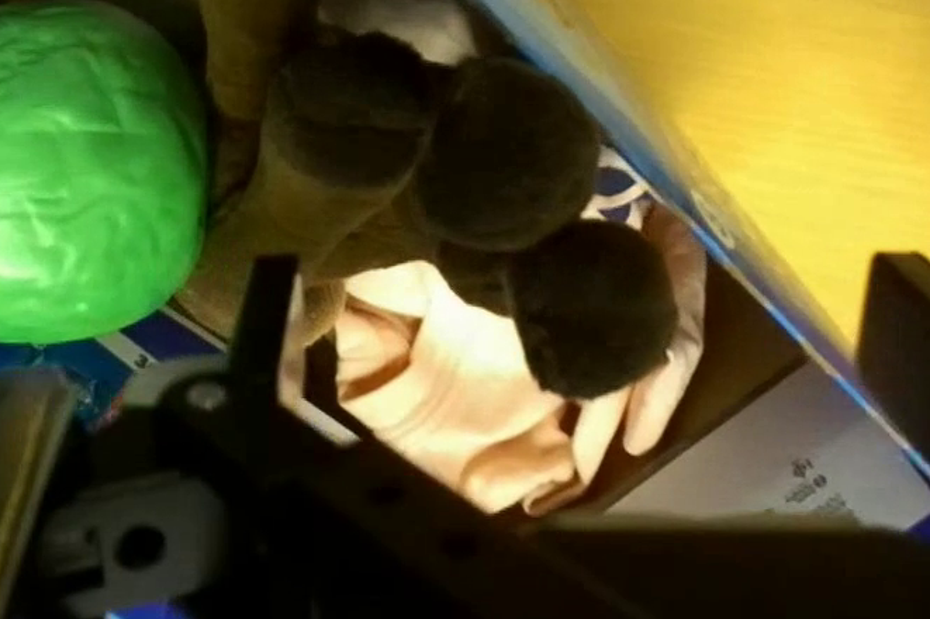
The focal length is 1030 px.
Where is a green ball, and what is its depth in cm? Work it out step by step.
Position in the image: (31, 110)
Opposite edges: (23, 5), (42, 342)
Span in the image = sqrt((42 - 23)**2 + (342 - 5)**2) = 338 px
Physical span ~ 7.1 cm
Distance = focal length * physical span / span in the image = 1030 * 7.1 / 338 = 21.6 cm
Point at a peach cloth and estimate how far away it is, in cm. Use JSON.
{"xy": [443, 396], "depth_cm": 32.0}
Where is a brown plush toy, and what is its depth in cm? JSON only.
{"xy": [400, 159], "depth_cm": 18.4}
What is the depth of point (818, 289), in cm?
46.8
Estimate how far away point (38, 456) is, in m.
0.10
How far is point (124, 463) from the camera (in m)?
0.11
